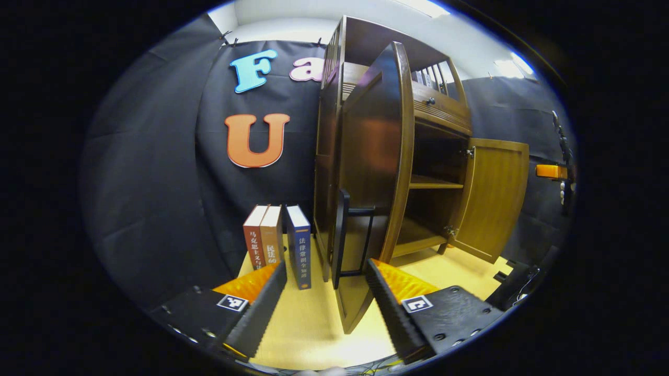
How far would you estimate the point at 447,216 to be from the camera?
598 mm

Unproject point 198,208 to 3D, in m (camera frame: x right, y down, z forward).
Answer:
(-0.630, 0.098, 0.601)

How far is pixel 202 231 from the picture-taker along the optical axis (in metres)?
0.615

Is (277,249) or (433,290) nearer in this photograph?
(433,290)

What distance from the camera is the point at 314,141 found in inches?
31.22

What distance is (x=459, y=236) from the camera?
0.520 m

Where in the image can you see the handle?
(342, 232)

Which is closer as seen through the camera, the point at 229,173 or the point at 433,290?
the point at 433,290

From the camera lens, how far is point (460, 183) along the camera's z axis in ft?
1.726

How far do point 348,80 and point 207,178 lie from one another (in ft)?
2.543

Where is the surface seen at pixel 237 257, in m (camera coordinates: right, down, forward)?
(-0.585, 0.466, 0.830)

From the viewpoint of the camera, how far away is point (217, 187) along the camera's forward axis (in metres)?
0.694

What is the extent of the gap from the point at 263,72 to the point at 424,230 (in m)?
1.209

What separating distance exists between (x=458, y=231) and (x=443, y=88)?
745mm

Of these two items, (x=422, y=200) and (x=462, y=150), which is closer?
(x=462, y=150)

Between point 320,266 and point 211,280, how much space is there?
68.2cm

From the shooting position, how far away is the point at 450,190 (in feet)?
1.925

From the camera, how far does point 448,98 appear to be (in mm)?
392
